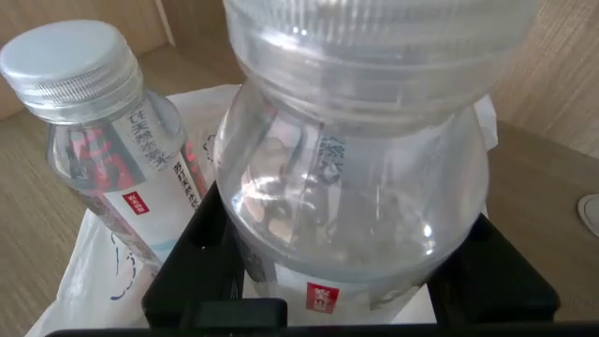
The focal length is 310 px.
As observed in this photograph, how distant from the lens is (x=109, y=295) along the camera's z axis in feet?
0.568

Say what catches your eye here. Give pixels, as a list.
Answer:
- bottle (356,187)
- silver cap (70,64)

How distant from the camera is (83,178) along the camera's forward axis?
4.75 inches

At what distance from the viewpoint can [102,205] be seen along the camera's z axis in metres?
0.131

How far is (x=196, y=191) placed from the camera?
0.162 m
